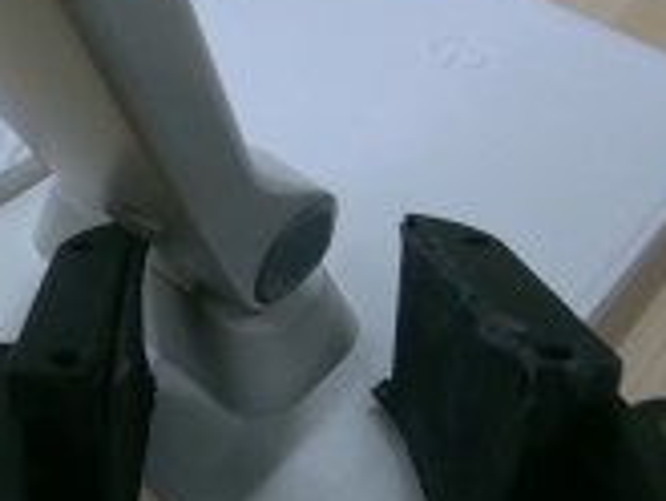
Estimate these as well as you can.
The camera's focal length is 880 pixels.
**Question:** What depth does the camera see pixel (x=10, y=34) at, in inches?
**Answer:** Roughly 2.1 inches from the viewpoint.

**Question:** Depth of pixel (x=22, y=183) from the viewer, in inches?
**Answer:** Maybe 5.1 inches.

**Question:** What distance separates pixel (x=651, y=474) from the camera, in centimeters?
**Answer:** Close to 6.6 centimeters.

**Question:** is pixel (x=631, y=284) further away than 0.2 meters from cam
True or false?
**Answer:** False.

